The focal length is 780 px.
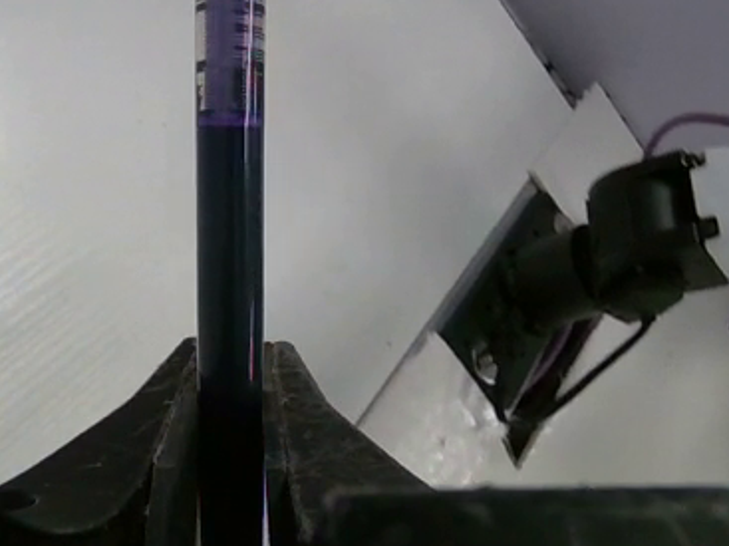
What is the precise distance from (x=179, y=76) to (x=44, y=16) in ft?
0.261

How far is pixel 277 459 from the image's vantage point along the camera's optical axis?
8.7 centimetres

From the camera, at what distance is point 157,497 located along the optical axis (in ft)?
0.249

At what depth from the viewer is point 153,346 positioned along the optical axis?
365 millimetres

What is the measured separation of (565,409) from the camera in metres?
0.587

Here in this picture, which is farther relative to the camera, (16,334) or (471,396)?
(471,396)

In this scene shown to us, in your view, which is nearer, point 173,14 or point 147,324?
point 147,324

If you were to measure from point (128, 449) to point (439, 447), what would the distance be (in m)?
0.411

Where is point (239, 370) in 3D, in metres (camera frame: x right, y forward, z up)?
(-0.018, 0.110, -0.014)

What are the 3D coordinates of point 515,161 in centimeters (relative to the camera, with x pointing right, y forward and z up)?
(12.0, 64.6, 9.0)

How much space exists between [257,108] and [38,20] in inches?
12.78

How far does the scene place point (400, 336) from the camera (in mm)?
489

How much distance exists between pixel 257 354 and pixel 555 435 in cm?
49.1

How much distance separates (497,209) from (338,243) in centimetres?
17.8

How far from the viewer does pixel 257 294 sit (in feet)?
0.362

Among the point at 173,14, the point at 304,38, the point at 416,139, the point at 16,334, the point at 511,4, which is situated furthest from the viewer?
the point at 511,4

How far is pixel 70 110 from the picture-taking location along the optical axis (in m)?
0.371

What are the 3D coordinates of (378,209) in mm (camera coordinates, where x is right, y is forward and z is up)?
(8, 510, 41)

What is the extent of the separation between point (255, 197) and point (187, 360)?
1.31 inches

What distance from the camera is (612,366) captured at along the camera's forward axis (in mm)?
650

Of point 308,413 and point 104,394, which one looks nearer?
point 308,413

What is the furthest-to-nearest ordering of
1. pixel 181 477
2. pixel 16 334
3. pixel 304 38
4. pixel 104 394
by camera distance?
pixel 304 38, pixel 104 394, pixel 16 334, pixel 181 477

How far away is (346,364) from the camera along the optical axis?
0.450 m
